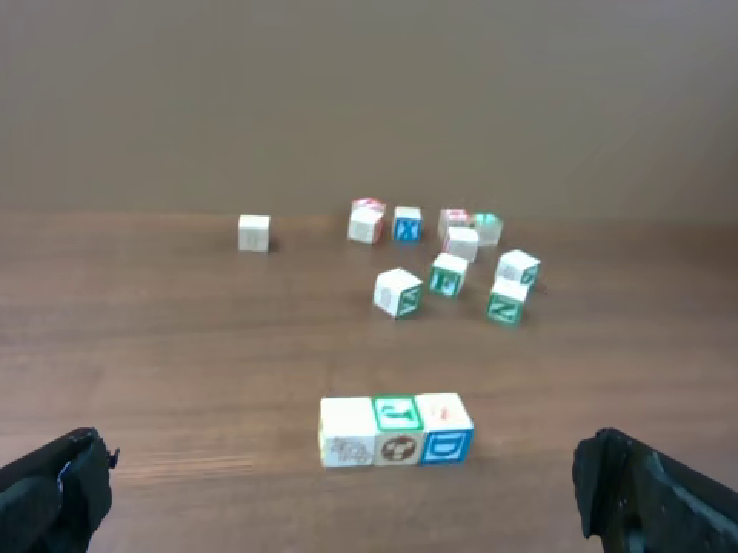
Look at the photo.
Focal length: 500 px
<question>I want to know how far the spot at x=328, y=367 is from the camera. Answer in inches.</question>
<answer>approximately 15.1 in</answer>
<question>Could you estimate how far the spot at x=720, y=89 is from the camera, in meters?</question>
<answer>approximately 0.669 m</answer>
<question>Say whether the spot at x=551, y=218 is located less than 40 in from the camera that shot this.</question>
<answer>yes</answer>
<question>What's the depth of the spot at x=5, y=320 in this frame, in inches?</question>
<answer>approximately 15.4 in</answer>
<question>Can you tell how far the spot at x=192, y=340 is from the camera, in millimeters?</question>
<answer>approximately 394 mm</answer>
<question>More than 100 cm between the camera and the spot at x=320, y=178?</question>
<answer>no</answer>
